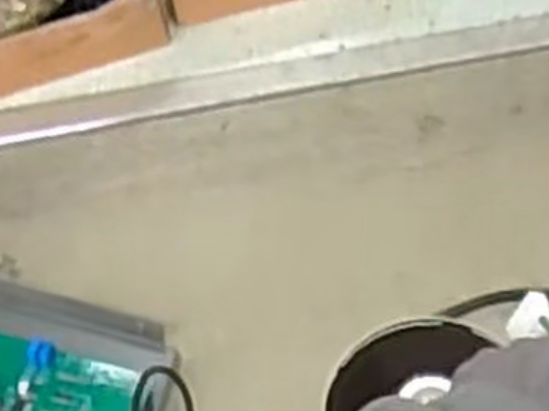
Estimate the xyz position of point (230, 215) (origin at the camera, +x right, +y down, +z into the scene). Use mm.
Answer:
(-25, 6, 646)

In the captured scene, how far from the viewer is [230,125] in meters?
0.68

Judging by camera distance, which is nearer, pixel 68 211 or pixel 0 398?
pixel 0 398

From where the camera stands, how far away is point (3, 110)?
0.69m

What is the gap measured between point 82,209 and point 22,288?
5.8cm

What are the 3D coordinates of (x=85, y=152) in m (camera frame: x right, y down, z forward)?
(-0.111, -0.032, 0.679)

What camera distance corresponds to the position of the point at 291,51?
707mm

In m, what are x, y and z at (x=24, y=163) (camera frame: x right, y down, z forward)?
(-0.147, -0.025, 0.680)

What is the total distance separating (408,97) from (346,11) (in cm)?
7.8

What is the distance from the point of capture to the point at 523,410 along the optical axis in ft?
0.91

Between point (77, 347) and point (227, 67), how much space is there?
208 mm

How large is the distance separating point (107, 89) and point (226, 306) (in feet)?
0.55

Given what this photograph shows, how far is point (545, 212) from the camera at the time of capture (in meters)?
0.63

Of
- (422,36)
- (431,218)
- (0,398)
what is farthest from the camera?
(422,36)

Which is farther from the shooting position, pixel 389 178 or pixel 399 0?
pixel 399 0

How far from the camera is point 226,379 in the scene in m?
0.60

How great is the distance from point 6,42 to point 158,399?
0.23 m

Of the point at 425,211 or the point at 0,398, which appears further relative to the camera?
the point at 425,211

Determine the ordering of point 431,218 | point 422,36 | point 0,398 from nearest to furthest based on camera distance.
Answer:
1. point 0,398
2. point 431,218
3. point 422,36

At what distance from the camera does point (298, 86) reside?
69.4 centimetres

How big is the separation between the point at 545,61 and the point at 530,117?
0.133ft

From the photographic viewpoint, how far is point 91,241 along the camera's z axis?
642 mm

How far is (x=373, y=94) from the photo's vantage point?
0.68 metres
